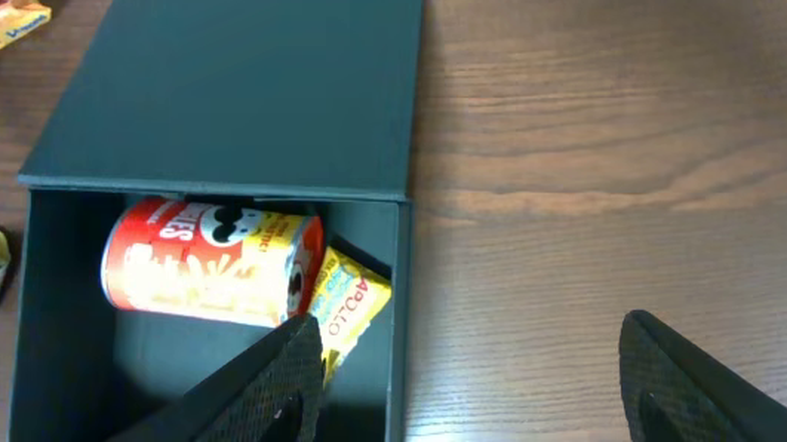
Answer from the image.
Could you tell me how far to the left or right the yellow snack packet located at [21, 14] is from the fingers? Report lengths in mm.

That's 288 millimeters to the left.

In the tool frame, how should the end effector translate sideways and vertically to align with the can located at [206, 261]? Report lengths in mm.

It's 140 millimeters to the left and 80 millimeters down.

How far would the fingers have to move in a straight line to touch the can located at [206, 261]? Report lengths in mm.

Roughly 216 millimeters.

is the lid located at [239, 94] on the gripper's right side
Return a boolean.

False

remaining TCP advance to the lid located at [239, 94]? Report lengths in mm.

The lid located at [239, 94]: 201 millimeters.

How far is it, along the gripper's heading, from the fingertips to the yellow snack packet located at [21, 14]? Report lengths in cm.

That'd be 24.9 centimeters.

